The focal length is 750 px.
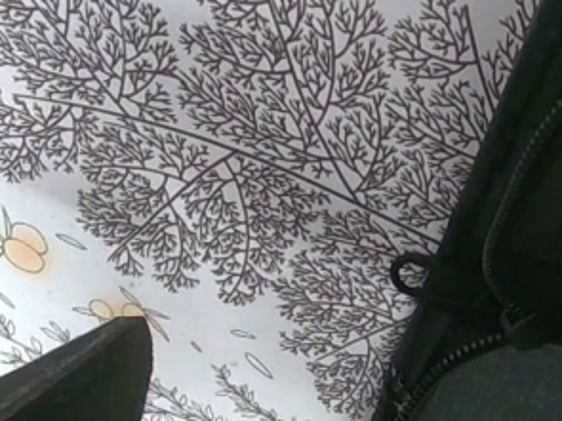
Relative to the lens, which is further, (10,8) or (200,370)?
(200,370)

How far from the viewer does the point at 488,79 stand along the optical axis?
128mm

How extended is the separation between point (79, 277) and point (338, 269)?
6.7 centimetres

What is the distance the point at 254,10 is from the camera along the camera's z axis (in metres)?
0.14

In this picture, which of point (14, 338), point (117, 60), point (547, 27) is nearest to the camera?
point (547, 27)

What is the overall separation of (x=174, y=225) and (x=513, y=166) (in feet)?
0.26

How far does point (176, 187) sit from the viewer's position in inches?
6.44

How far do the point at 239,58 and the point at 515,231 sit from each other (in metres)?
0.06

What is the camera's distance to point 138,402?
145mm

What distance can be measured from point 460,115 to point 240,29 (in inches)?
1.69

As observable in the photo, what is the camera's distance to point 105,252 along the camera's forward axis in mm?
180

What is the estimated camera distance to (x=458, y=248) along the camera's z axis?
5.55 inches

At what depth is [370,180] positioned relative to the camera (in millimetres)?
146

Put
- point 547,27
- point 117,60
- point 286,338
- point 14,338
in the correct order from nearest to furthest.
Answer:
1. point 547,27
2. point 117,60
3. point 286,338
4. point 14,338

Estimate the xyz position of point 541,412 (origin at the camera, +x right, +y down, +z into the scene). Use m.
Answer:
(0.055, 0.042, 0.150)

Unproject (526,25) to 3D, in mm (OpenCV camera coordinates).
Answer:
(41, -31, 121)

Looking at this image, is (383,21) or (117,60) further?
(117,60)

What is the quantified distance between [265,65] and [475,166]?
43 mm

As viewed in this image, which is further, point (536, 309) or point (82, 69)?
point (82, 69)

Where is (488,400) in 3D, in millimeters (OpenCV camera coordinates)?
(44, 40, 152)

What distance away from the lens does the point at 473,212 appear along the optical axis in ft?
0.44

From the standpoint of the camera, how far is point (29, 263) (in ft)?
0.63
